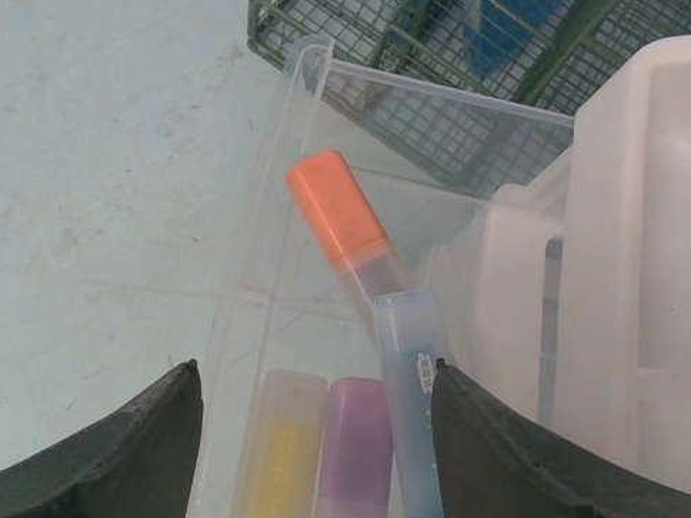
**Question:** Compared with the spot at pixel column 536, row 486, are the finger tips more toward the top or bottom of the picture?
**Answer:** Top.

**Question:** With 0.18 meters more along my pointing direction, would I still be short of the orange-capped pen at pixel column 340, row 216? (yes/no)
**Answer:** No.

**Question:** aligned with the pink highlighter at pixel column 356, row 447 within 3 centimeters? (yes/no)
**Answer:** No.

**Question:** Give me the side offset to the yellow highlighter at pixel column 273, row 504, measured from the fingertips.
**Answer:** 0.014 meters to the left.

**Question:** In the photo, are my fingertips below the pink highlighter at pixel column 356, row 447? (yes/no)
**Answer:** No.

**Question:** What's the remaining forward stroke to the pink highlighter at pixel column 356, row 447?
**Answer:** 0.009 meters.

